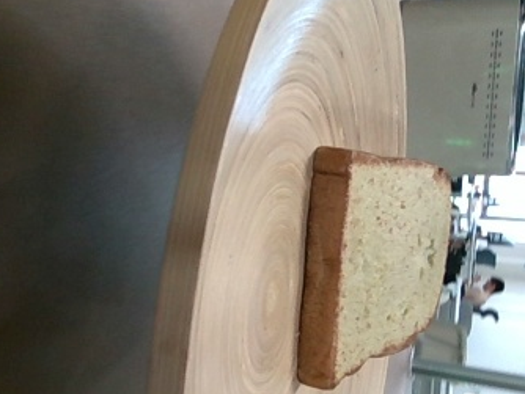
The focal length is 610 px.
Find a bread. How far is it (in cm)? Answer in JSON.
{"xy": [378, 225], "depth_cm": 30.1}
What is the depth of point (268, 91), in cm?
21.5
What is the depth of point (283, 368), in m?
0.278
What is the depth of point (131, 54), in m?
0.270
